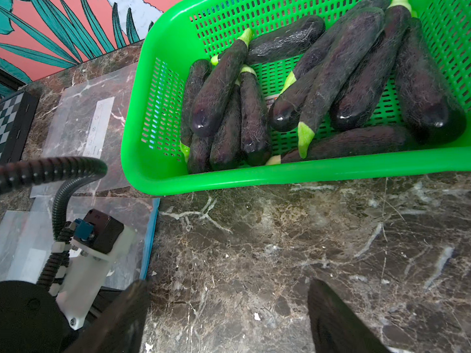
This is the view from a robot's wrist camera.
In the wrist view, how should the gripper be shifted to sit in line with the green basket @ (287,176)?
0.049 m right, then 0.001 m up
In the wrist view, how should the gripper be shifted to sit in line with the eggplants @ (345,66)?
0.124 m right, then 0.073 m up
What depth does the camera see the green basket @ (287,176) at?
about 0.177 m
